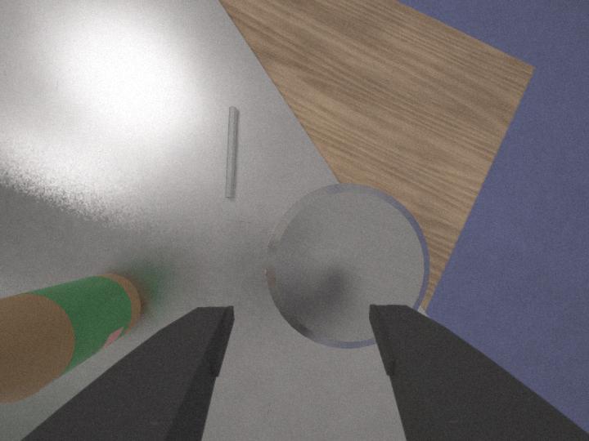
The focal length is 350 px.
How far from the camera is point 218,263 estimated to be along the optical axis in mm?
254

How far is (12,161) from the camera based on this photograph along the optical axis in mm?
252

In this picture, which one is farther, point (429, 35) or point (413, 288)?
point (429, 35)

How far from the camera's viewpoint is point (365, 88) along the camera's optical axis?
0.862ft

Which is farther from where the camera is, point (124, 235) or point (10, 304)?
point (124, 235)

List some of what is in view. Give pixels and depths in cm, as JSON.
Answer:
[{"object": "bottle", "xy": [60, 330], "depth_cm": 16.4}, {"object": "can", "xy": [344, 262], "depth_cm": 13.4}]

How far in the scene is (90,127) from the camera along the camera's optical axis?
0.254 m

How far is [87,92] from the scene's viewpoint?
10.03 inches

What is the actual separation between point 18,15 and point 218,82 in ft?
0.508

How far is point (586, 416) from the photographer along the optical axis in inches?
46.77

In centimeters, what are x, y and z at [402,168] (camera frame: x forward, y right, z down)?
(26.2, 8.2, -3.9)

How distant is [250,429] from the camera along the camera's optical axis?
25.1 cm

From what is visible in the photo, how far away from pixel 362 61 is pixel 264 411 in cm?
27.0

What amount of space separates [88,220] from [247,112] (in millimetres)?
141

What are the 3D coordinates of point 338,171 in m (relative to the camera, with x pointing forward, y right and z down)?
(0.261, 0.033, -0.037)

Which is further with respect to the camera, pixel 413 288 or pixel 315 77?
pixel 315 77

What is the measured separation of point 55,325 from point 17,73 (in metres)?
0.203

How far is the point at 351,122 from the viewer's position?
26.2cm
